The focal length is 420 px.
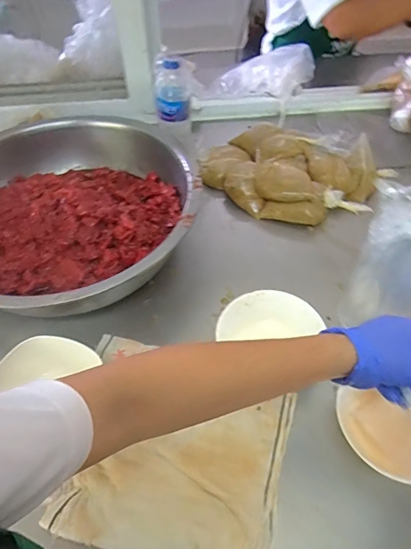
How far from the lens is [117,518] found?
45.2 centimetres

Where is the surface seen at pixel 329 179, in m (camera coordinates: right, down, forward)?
(0.224, -0.171, 0.751)

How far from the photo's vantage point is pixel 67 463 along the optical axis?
27.3 centimetres

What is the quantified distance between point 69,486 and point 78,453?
0.23 metres

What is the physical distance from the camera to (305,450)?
20.52 inches

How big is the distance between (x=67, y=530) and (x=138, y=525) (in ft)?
0.24

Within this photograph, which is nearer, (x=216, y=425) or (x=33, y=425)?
(x=33, y=425)

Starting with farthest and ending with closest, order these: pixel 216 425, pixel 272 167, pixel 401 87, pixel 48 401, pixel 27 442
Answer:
pixel 401 87 → pixel 272 167 → pixel 216 425 → pixel 48 401 → pixel 27 442

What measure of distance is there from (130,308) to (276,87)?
2.094ft

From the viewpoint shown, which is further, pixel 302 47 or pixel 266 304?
pixel 302 47

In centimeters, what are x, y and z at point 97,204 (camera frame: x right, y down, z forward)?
(-17.0, -10.9, 65.5)

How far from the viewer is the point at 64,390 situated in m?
0.29

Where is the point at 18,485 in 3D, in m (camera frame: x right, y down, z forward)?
(-0.109, 0.123, 0.242)

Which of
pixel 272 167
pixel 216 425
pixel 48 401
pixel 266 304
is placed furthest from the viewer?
pixel 272 167

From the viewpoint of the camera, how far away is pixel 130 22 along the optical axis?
791 mm

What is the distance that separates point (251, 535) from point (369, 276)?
0.31 metres

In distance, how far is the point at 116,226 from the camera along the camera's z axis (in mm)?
644

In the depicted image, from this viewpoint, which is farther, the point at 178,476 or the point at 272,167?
the point at 272,167

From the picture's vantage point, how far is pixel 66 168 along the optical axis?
77.6 centimetres

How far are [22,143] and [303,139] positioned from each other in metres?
0.52

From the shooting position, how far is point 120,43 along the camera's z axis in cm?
82.8

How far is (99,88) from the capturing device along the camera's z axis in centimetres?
91.4

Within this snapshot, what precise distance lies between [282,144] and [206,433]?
0.56 metres
